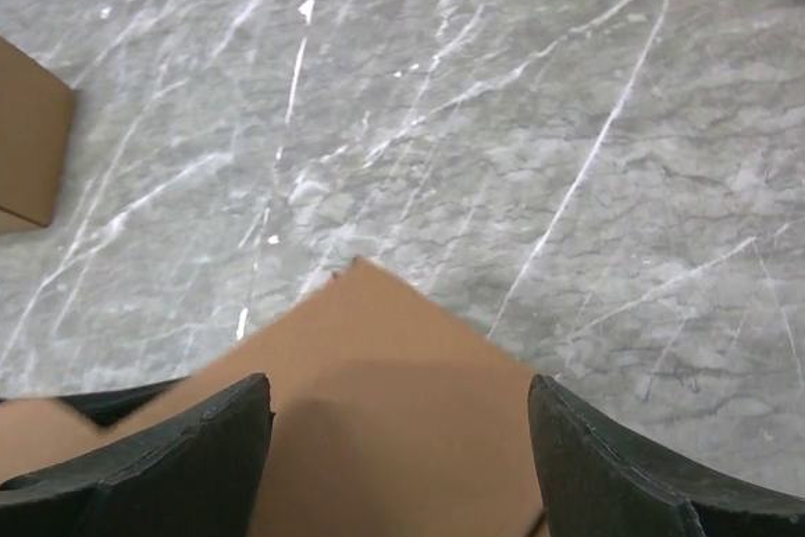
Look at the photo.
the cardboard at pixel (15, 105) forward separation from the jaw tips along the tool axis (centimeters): 25.3
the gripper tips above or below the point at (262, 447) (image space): above
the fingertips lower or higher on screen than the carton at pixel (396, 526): higher
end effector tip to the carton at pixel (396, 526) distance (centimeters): 3.7
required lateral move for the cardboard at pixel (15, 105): left
